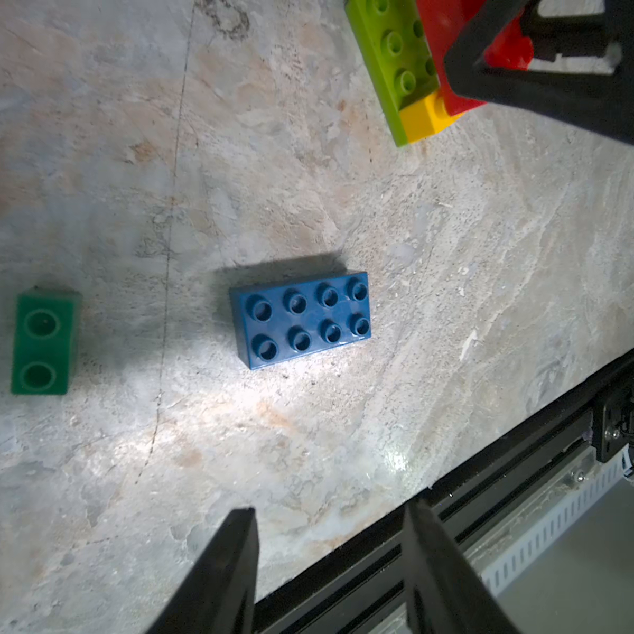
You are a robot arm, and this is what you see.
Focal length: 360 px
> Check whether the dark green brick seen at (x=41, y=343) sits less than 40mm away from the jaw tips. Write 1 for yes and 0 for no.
0
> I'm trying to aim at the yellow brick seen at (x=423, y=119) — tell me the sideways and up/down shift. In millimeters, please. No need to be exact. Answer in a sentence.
That's 44mm to the right and 93mm up.
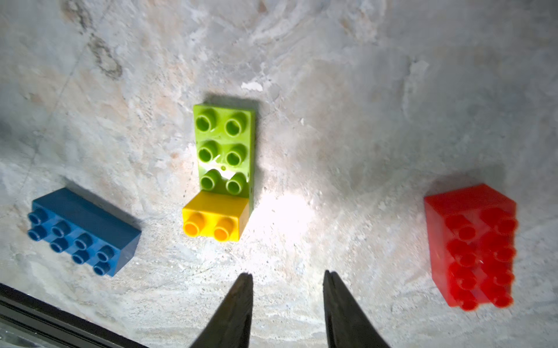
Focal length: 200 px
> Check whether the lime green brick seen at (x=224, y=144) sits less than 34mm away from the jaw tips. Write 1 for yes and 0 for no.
0
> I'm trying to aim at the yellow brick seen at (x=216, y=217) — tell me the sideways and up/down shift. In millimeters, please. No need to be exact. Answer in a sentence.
That's 36mm to the left and 21mm up.
